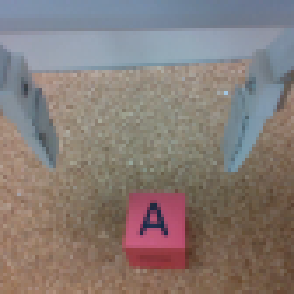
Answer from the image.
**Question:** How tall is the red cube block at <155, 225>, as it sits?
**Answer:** Approx. 3.5 centimeters.

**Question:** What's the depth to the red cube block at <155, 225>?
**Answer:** Approx. 20.7 centimeters.

